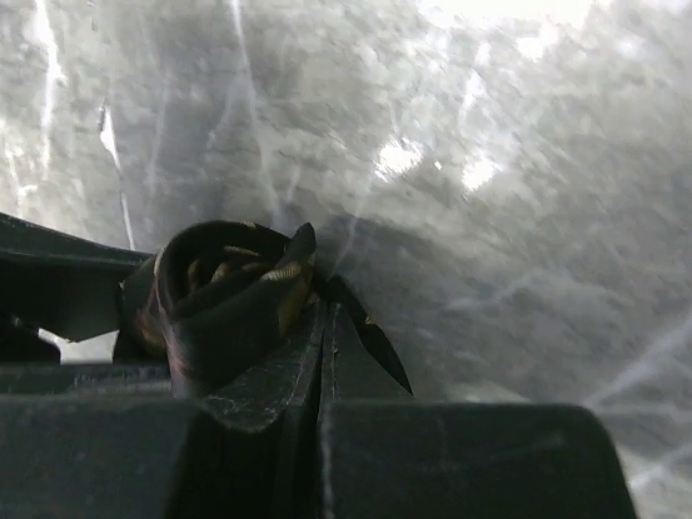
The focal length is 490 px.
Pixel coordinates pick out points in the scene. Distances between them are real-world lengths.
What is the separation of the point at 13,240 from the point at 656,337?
0.575ft

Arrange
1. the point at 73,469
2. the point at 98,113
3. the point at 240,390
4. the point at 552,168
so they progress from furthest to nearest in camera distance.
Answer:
the point at 98,113, the point at 552,168, the point at 240,390, the point at 73,469

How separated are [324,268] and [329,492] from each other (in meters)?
0.127

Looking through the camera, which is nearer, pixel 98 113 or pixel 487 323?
pixel 487 323

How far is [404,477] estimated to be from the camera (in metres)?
0.031

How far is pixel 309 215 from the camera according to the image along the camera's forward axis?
151 millimetres

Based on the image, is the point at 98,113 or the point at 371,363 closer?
the point at 371,363

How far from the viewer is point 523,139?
0.104 meters

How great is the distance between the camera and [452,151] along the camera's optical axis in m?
0.115

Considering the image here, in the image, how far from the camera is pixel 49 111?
8.74 inches

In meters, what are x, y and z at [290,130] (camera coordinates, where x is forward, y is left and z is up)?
(0.142, 0.016, 0.037)

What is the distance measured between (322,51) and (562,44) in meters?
0.058

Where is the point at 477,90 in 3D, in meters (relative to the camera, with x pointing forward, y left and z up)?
(0.106, -0.028, 0.037)

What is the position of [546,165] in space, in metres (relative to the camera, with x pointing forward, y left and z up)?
(0.104, -0.043, 0.020)

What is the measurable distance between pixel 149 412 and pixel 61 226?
0.275 metres

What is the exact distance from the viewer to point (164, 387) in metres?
0.135

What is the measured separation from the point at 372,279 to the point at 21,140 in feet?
0.710

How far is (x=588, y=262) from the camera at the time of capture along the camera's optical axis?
10.7 centimetres

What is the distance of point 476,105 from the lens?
10.7cm

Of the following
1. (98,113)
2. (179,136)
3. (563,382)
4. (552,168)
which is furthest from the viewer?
(98,113)

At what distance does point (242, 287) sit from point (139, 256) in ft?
0.164

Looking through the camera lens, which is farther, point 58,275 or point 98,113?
point 98,113

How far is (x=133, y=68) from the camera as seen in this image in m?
0.173
